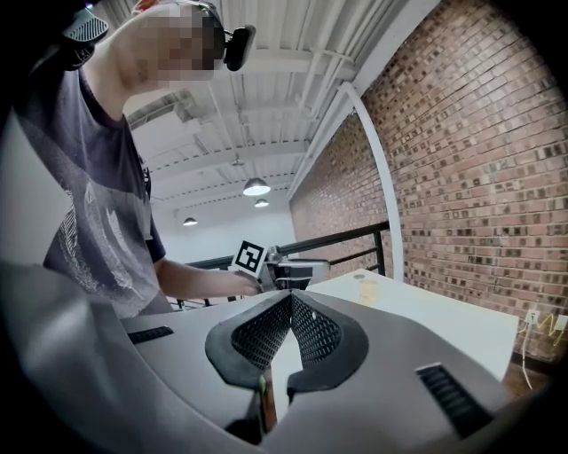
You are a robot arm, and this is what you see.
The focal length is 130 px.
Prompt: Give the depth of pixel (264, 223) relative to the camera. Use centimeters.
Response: 481.3 centimeters

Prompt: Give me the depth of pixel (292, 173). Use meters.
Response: 4.251 meters

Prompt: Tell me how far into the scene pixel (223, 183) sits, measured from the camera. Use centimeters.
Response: 389.9 centimeters

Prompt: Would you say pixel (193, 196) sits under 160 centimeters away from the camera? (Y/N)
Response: N

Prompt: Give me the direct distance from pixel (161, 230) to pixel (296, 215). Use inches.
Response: 209.5 inches

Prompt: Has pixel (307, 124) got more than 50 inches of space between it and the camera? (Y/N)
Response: Y

